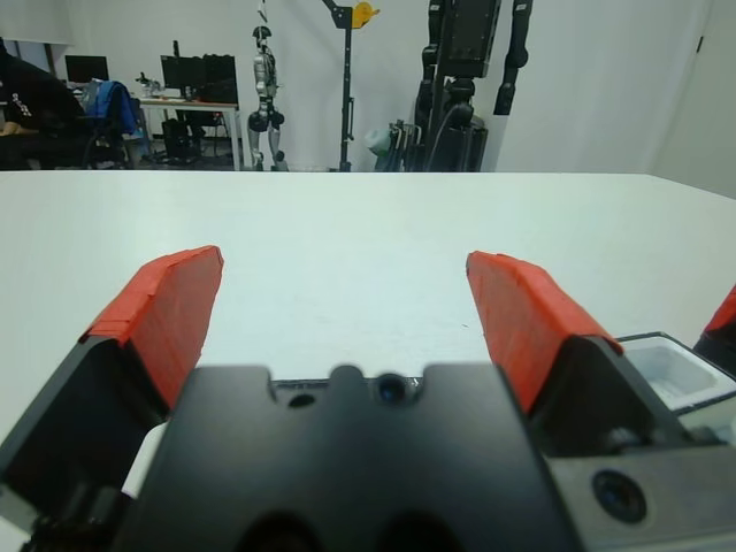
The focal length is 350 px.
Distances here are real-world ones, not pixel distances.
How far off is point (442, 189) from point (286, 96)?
3876mm

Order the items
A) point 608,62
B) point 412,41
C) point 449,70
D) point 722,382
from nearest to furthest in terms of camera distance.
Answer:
point 722,382 → point 449,70 → point 608,62 → point 412,41

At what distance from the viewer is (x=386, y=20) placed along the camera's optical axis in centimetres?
348.9

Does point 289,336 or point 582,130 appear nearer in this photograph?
point 289,336

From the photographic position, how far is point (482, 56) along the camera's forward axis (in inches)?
79.92

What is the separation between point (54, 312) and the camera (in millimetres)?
221

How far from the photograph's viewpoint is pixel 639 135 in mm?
2961

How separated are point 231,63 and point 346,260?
4240mm

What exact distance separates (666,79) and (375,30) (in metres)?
2.641

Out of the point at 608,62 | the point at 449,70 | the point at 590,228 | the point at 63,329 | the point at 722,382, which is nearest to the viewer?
the point at 722,382

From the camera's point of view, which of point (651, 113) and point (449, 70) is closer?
point (449, 70)

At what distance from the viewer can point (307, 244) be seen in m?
0.341

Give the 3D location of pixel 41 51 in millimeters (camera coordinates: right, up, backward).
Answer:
(-2950, 2308, -3207)

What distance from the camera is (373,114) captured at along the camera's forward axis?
12.746 ft

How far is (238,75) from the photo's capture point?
374.4cm

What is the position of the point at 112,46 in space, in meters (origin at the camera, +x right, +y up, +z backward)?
(-2.509, 2.597, -3.616)

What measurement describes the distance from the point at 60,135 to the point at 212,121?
6.180 ft

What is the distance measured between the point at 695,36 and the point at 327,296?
13.638 feet

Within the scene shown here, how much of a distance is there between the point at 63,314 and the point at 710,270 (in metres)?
0.544

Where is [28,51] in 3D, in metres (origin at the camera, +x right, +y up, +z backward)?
(-2.995, 2.242, -3.095)

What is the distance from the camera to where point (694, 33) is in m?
2.566

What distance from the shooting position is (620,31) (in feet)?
8.645
